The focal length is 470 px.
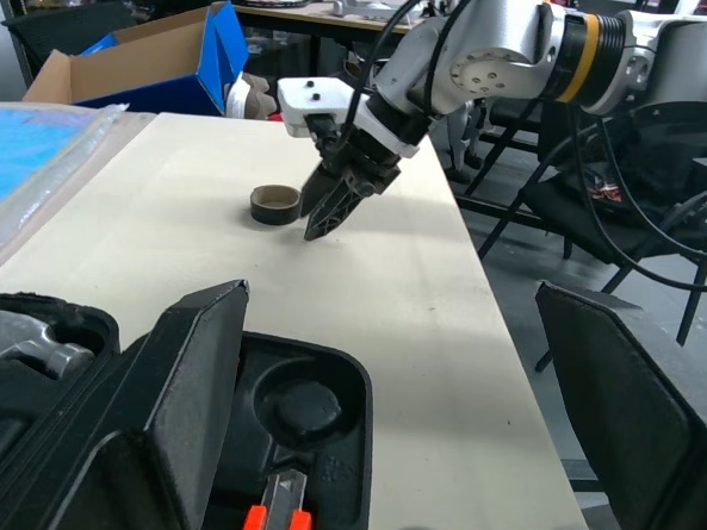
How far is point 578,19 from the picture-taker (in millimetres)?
285

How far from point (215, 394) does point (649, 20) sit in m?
0.33

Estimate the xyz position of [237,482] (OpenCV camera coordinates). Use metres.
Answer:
(-0.052, 0.097, 0.208)

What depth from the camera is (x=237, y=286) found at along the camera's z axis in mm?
98

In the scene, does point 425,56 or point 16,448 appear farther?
point 425,56

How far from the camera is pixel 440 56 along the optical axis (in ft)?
0.98

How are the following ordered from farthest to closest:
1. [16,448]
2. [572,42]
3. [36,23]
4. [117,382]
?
[36,23]
[572,42]
[16,448]
[117,382]

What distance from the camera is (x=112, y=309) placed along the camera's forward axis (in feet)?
1.04

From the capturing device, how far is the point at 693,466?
60mm

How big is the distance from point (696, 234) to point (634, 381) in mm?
1451

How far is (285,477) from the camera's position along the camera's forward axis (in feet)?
0.69

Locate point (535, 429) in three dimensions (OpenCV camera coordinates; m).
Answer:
(0.103, 0.093, 0.265)

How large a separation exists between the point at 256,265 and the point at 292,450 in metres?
0.18

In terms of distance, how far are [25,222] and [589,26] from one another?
1.459ft

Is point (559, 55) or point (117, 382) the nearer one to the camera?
point (117, 382)

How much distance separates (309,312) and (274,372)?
79mm

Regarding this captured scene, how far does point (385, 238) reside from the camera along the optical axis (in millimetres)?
426

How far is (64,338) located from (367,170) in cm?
23.0

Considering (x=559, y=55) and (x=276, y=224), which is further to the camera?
(x=276, y=224)

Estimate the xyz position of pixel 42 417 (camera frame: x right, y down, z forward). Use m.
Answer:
(-0.142, 0.070, 0.213)

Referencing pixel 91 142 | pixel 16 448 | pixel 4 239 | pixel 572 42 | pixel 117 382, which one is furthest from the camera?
pixel 91 142

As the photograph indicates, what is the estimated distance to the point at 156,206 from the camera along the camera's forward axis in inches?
17.27

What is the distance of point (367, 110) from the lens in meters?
0.34
